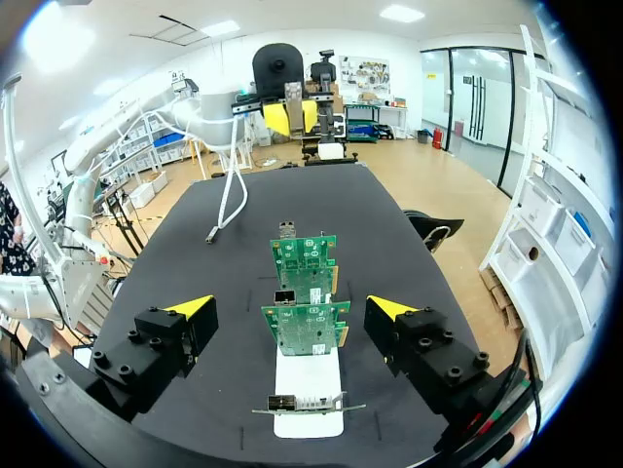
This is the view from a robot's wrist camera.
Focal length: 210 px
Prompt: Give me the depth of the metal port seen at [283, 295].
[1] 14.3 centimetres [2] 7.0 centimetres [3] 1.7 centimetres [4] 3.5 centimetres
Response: 1

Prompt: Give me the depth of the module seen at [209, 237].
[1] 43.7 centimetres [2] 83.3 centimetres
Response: 1

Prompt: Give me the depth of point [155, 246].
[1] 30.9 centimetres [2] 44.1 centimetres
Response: 2

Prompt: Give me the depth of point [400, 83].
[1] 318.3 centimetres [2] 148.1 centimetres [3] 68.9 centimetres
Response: 1

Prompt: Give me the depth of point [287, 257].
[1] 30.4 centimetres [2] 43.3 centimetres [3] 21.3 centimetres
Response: 3

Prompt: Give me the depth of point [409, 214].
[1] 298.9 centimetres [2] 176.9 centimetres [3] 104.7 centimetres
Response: 3

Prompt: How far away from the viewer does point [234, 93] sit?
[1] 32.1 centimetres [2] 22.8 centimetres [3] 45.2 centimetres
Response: 1

